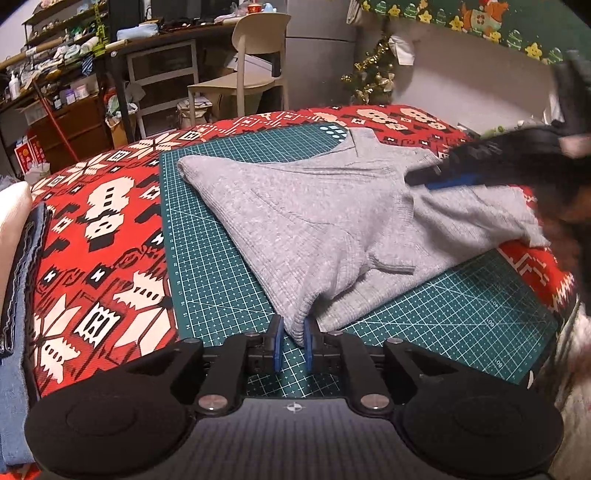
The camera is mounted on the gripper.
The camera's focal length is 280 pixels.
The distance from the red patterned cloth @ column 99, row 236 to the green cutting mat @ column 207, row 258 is 13 centimetres.
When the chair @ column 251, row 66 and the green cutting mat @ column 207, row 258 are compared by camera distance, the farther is the chair.
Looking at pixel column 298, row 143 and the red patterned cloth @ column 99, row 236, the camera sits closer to the red patterned cloth @ column 99, row 236.
